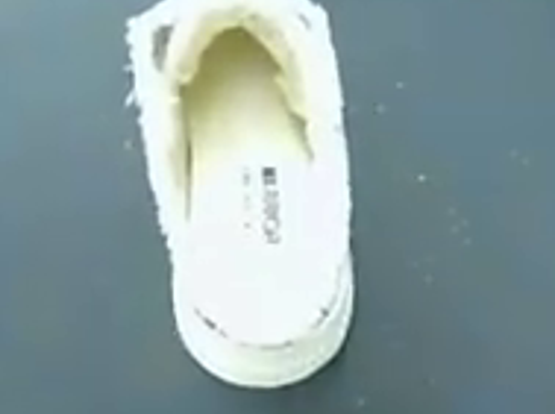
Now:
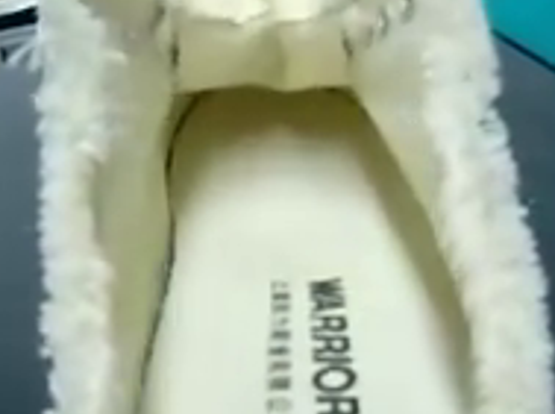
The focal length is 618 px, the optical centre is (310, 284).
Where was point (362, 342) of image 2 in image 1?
[283, 205]
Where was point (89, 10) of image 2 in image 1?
[160, 63]
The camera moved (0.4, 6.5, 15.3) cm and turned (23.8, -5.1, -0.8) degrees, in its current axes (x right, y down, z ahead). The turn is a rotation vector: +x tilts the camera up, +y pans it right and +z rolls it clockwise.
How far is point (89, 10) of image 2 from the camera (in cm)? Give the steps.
Match in image 1: (160, 63)
Lens distortion: too large to triangulate
Estimated depth ≈ 10.5 cm
